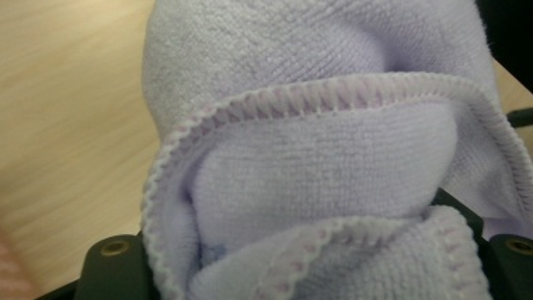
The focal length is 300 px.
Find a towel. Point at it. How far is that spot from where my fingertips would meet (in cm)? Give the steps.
Where the fingertips would meet: pixel (297, 185), depth ≈ 11.2 cm
Towel: pixel (323, 174), depth ≈ 6.6 cm
Forward = object depth − fingertip depth = 6.6 − 11.2 = -4.6 cm
Right of the fingertips ≈ 0.1 cm
Down from the fingertips ≈ -0.5 cm
Straight-line distance = √(forward² + right² + down²) = √((-4.6)² + 0.1² + (-0.5)²) = 4.6 cm
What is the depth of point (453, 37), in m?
0.074
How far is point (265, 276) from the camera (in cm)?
6.1
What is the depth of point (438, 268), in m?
0.061
